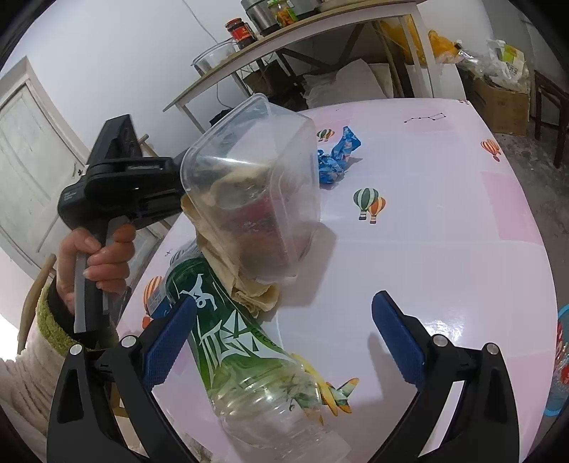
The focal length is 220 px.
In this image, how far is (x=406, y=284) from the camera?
164 millimetres

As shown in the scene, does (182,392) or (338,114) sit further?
(338,114)

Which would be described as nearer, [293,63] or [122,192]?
[122,192]

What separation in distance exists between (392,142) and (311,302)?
26.7 centimetres

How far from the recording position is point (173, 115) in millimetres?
1351

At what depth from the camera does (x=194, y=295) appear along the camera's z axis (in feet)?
0.58

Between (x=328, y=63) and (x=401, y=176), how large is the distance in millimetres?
1582

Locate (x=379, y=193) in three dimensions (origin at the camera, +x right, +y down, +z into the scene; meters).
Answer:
(0.115, -0.050, 0.240)

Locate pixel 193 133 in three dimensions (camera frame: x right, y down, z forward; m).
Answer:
(-0.707, -0.814, 1.510)

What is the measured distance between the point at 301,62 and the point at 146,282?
183.9 cm

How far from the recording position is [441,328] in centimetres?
12.6

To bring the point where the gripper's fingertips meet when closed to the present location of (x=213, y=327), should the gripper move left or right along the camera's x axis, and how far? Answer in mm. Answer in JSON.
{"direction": "left", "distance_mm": 52}

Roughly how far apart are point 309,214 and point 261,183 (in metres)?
0.10

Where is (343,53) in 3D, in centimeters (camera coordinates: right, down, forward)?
(43.4, -130.3, 112.4)

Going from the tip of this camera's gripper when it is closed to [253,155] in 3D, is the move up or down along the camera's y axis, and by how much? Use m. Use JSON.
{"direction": "up", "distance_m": 0.082}

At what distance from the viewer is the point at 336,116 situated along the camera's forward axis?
1.418 ft

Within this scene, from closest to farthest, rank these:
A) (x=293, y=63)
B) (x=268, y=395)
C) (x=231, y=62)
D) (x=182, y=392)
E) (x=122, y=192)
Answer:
(x=268, y=395) < (x=122, y=192) < (x=182, y=392) < (x=231, y=62) < (x=293, y=63)

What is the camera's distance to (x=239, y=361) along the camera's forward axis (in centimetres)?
12.0

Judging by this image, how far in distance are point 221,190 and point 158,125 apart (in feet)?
5.41

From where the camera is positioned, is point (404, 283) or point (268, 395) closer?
point (268, 395)

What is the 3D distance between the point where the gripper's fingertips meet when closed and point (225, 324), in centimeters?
5.7

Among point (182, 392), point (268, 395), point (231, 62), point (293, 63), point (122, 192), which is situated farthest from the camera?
point (293, 63)

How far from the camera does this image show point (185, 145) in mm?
1486

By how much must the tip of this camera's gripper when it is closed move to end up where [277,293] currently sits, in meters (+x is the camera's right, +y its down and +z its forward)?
(-0.006, 0.019, 0.079)

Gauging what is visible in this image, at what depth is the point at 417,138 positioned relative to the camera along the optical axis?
10.51 inches

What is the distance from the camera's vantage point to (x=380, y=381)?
4.95 inches

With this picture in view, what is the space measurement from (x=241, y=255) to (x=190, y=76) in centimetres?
195.4
